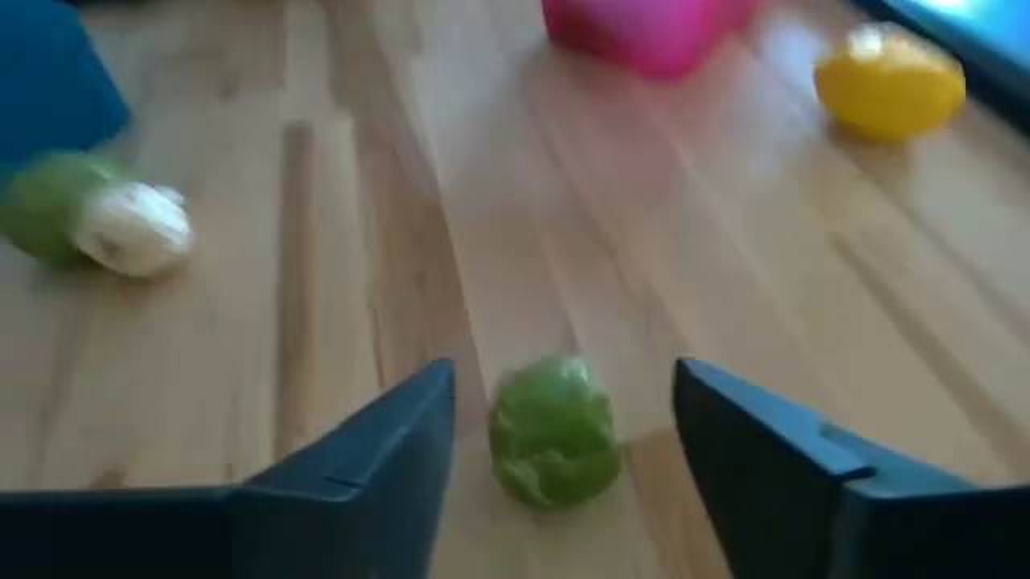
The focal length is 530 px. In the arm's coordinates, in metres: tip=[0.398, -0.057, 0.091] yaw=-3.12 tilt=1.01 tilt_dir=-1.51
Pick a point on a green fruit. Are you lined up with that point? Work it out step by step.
Green fruit: at (551, 433)
Going straight down, the gripper lands at: (570, 478)
Offset right in the picture ≈ -0.006 m
Offset up in the picture ≈ 0.012 m
Picture right, in the arm's axes = (cos(yaw), sin(yaw)) = (cos(-3.12), sin(-3.12)) = (-1.000, -0.022)
Picture up, in the arm's axes = (-sin(yaw), cos(yaw)) = (0.022, -1.000)
Move = offset right × picture right + offset up × picture up = -0.006 × (-1.000, -0.022) + 0.012 × (0.022, -1.000) = (0.006, -0.012) m
New position = tip + move = (0.398, -0.057) + (0.006, -0.012) = (0.404, -0.069) m
Length of the move = √(0.006² + (-0.012)²) = 0.013 m
Lined up (within 0.02 m)? 0.013 < 0.02, so yes
